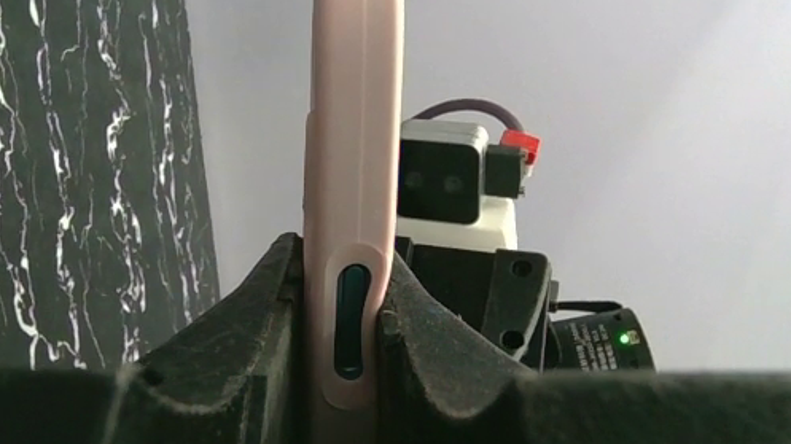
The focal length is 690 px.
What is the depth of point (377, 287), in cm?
10.2
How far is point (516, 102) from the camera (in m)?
0.790
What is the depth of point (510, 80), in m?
0.793
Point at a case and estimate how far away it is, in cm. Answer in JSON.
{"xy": [357, 102], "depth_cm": 10.1}
